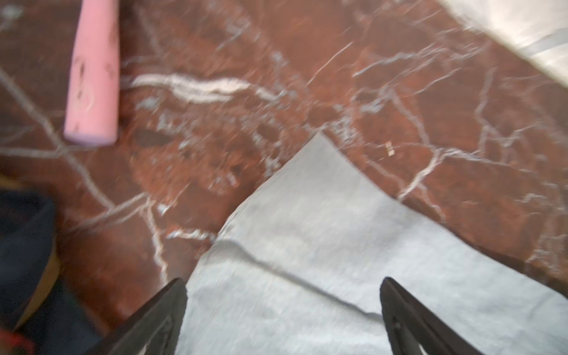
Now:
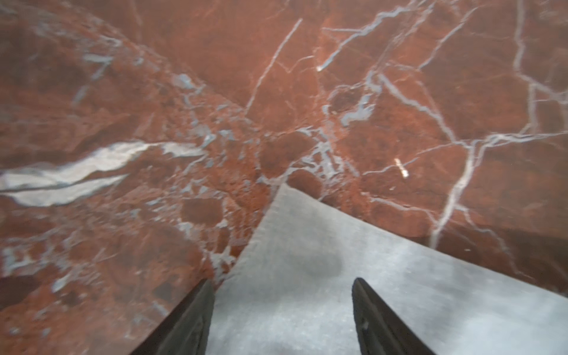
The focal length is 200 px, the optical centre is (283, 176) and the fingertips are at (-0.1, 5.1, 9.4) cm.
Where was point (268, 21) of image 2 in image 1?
[333, 38]
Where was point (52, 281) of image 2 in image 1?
[180, 141]
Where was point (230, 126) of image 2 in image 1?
[296, 89]
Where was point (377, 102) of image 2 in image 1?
[384, 104]
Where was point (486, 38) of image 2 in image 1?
[461, 89]
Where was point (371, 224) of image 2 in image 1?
[364, 175]
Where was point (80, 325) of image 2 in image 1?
[187, 170]
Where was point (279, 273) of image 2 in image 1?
[304, 182]
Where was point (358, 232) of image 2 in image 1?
[355, 176]
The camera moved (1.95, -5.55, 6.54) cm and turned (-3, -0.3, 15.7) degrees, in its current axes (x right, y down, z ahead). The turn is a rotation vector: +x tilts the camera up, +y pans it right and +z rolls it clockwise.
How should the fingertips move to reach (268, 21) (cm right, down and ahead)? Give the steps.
Match in image 1: (333, 38)
Lens distortion: small, but non-square pixels can throw off triangulation
Depth ≈ 10.9 cm
Right of the camera ≈ -0.8 cm
Down from the camera ≈ -8.0 cm
Offset = (right, down, depth) - fingertips = (-0.8, -8.0, 10.9) - (-0.1, 5.1, 9.4) = (-0.7, -13.1, 1.5) cm
Between the fingers? no
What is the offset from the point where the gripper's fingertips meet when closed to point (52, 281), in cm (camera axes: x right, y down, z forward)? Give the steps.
Match in image 1: (180, 141)
Lens distortion: small
With the camera's turn undone = (180, 141) rotated by (3, 0.3, -15.7) degrees = (174, 160)
Parallax in x = 174 - 52 = 122 px
Pixels from centre = 174 - 283 = -109 px
Depth = (focal length × move right - pixels from centre × move ahead) / parallax = (200 × 1.95 - (-109) × 6.54) / 122 = (390 - (-712.86)) / 122 = 1102.86 / 122 = 9.0 cm
Right of the camera ≈ -10.5 cm
Down from the camera ≈ 4.5 cm
Offset = (right, down, depth) - fingertips = (-10.5, 4.5, 9.0) - (-0.1, 5.1, 9.4) = (-10.4, -0.6, -0.4) cm
Between the fingers? no
